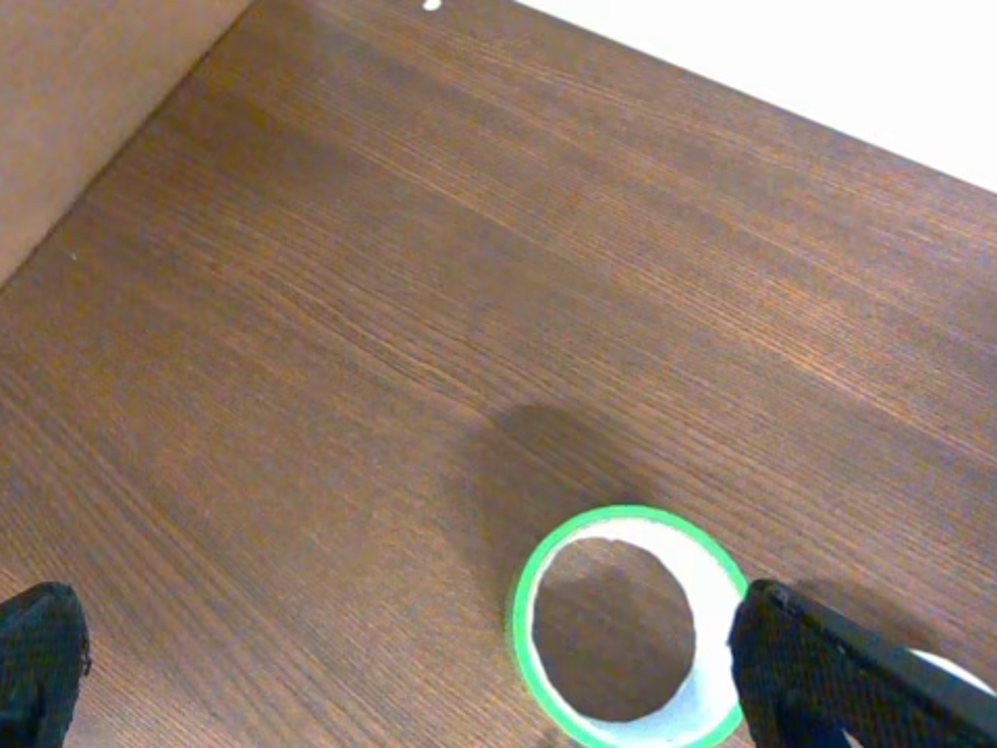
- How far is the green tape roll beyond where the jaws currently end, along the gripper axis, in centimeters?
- Roughly 9.6 cm
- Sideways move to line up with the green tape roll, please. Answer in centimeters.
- Right 10.6 cm
